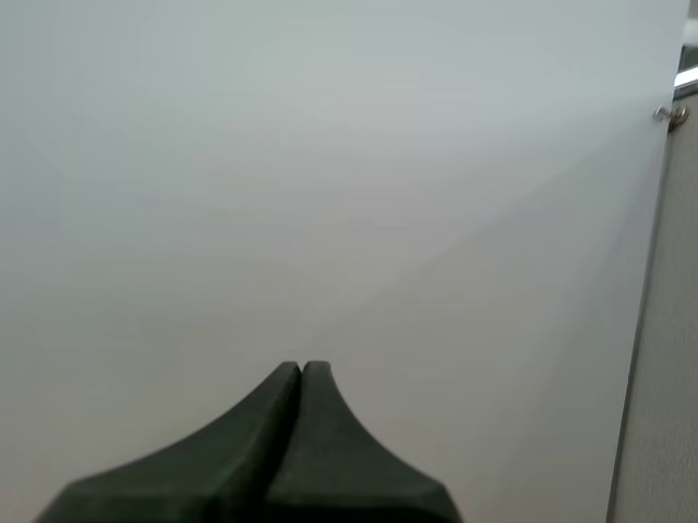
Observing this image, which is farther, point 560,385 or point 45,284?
point 560,385

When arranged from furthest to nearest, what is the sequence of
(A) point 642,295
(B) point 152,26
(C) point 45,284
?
(A) point 642,295, (C) point 45,284, (B) point 152,26

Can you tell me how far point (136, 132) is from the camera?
49.3cm

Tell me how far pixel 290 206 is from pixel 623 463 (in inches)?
22.58

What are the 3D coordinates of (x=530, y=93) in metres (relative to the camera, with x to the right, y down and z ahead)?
(0.224, -0.216, 0.525)

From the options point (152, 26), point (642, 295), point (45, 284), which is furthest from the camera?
point (642, 295)

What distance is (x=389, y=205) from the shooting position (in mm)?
525

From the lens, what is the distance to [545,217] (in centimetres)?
54.3

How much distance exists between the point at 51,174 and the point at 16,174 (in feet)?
0.133

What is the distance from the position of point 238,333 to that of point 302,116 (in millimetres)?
280

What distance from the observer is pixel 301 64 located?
1.627 feet

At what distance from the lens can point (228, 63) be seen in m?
0.487

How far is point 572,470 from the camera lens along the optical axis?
57.6 cm

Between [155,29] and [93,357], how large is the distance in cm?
40.2

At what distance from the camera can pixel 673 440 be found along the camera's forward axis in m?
0.512

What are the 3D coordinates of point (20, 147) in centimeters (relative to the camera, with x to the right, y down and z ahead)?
(-38.5, -13.7, 48.6)

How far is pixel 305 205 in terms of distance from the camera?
1.702 ft

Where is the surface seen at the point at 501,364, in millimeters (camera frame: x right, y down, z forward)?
(198, 131, 560)

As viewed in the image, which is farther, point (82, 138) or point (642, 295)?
point (642, 295)

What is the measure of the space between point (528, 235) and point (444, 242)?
111 mm

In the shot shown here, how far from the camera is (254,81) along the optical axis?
0.490 meters

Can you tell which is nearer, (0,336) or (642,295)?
(0,336)

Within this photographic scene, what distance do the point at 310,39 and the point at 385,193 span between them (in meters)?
0.203
